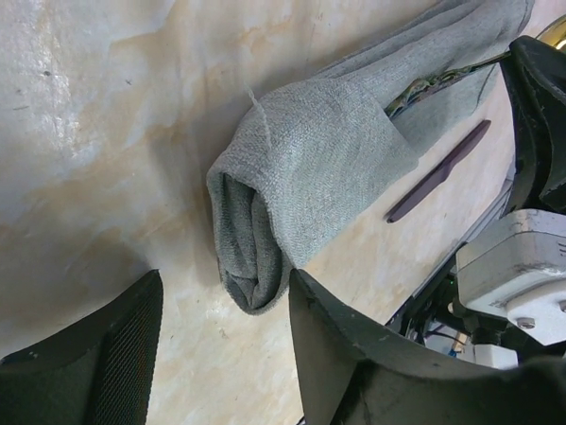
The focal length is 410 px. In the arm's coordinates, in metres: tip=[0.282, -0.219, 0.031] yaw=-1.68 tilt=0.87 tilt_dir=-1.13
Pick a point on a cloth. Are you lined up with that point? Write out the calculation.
Cloth: pixel (317, 155)
Spot straight below the gripper: (189, 260)
Error right in the picture ≈ 0.036 m
Error up in the picture ≈ 0.041 m
Picture right, in the arm's axes = (cos(yaw), sin(yaw)) = (cos(-1.68), sin(-1.68)) = (-0.109, -0.994)
Picture up, in the arm's axes = (-sin(yaw), cos(yaw)) = (0.994, -0.109)
Move = error right × picture right + error up × picture up = 0.036 × (-0.109, -0.994) + 0.041 × (0.994, -0.109) = (0.037, -0.040) m
New position = tip + move = (0.282, -0.219) + (0.037, -0.040) = (0.319, -0.259) m
Length of the move = √(0.037² + (-0.040)²) = 0.054 m
Lined up (within 0.02 m)? 0.054 ≥ 0.02, so no
